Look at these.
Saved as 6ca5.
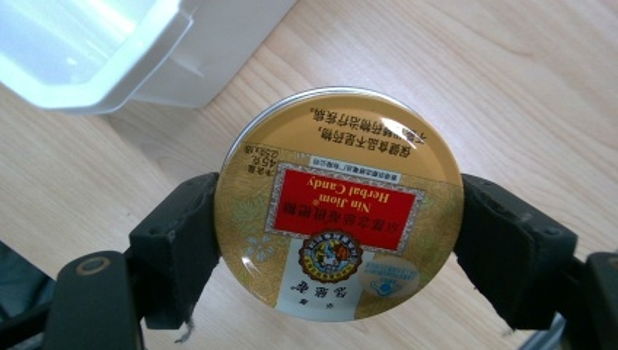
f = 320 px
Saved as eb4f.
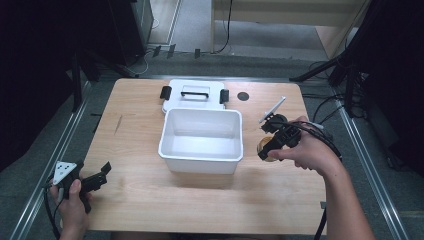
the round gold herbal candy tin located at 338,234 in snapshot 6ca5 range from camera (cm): 7.7
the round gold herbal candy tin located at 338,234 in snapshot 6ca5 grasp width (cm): 5.9
